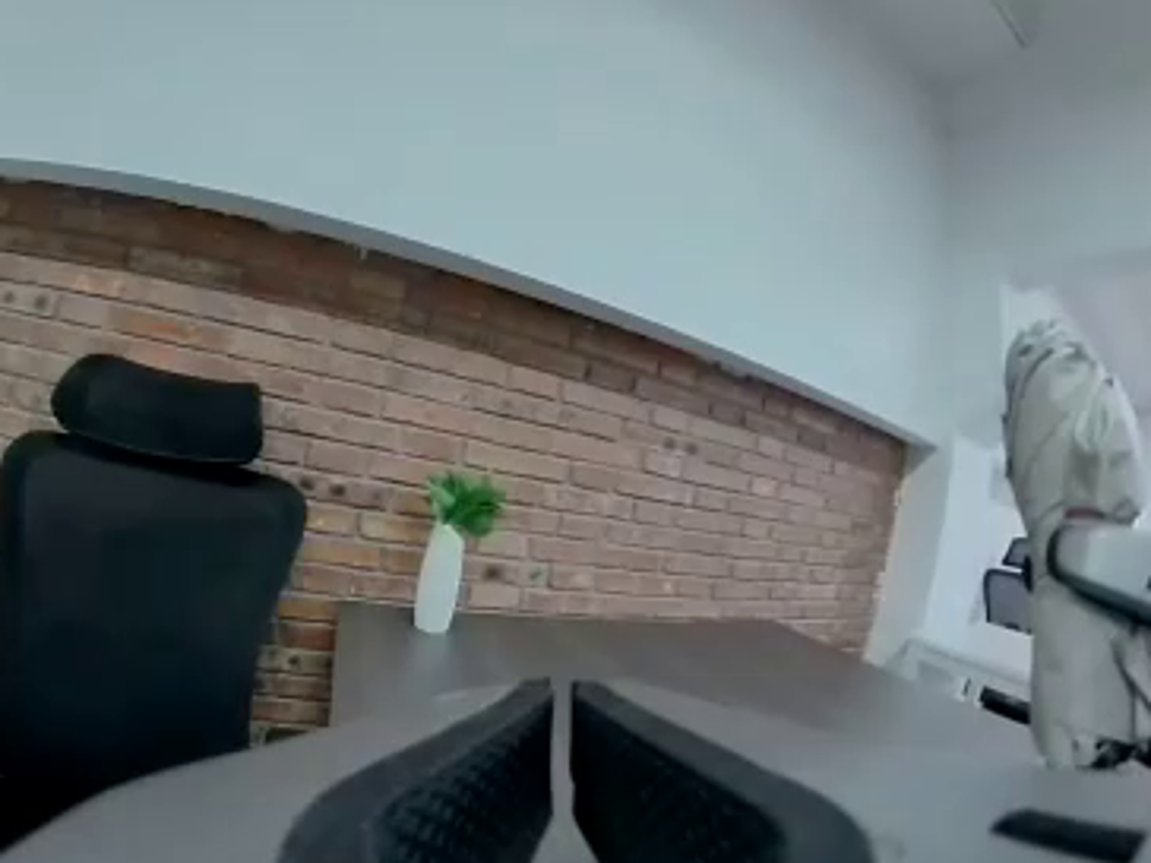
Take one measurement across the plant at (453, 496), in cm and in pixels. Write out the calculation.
Real span ≈ 14.0 cm
Edge pixels: (427, 483), (498, 518)
Apparent span = √((498 − 427)² + (518 − 483)²) = 79 px
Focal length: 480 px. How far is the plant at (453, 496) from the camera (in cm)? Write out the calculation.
Depth = focal length × real span / apparent span = 480 × 14.0 / 79 = 85.1 cm
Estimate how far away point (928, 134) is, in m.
1.548
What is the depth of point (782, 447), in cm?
132.0
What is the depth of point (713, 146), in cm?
103.9
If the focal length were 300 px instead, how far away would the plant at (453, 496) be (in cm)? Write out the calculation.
Depth = focal length × real span / apparent span = 300 × 14.0 / 79 = 53.2 cm
